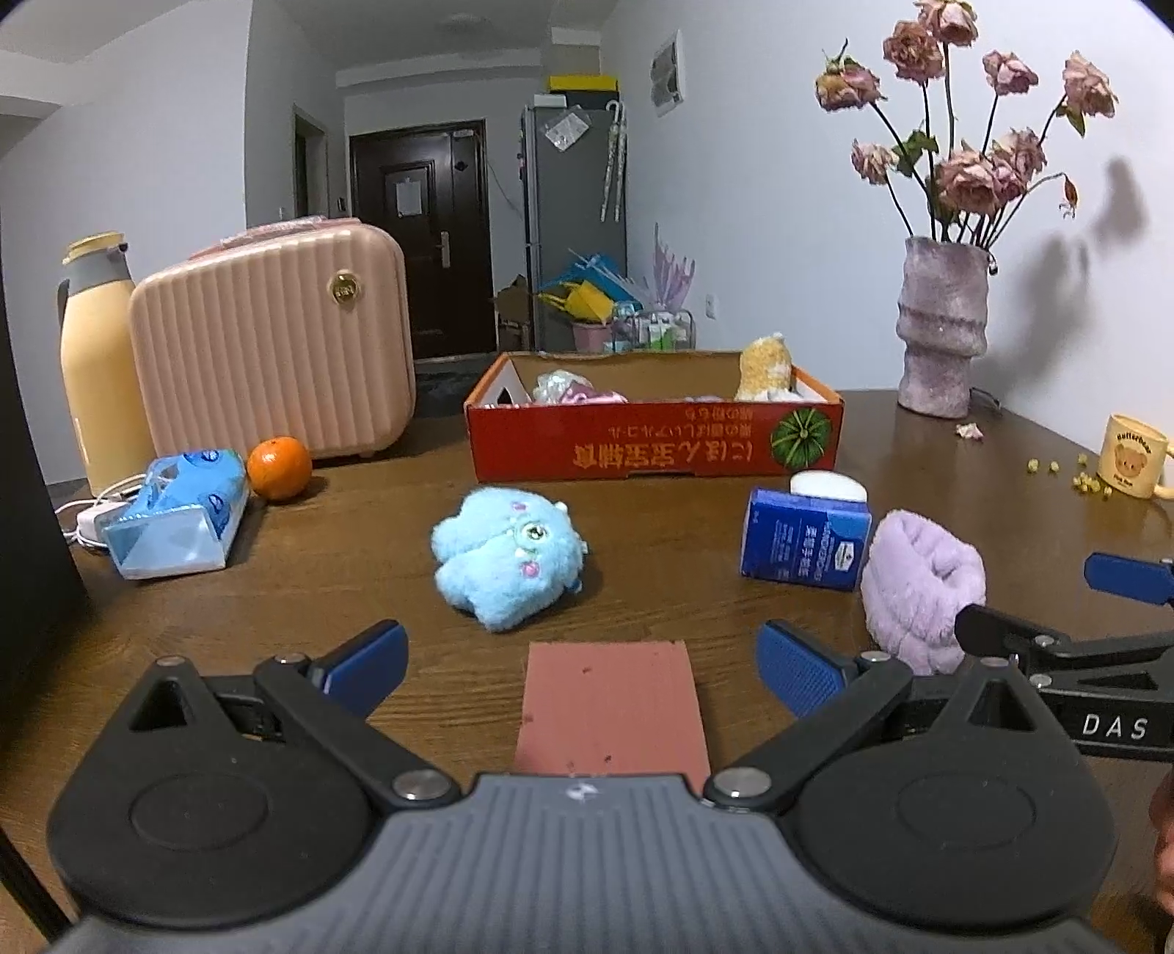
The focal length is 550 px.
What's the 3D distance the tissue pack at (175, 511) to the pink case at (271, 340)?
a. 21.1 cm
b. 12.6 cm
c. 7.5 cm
a
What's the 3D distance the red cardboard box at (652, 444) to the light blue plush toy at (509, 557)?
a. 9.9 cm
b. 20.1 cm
b
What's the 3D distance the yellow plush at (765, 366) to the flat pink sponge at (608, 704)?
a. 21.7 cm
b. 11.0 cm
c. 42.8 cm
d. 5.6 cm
c
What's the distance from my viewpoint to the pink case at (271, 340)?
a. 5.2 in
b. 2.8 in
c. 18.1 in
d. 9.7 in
c
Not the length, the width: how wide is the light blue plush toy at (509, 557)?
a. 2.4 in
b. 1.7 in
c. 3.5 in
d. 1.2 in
c
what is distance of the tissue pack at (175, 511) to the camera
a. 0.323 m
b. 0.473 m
a
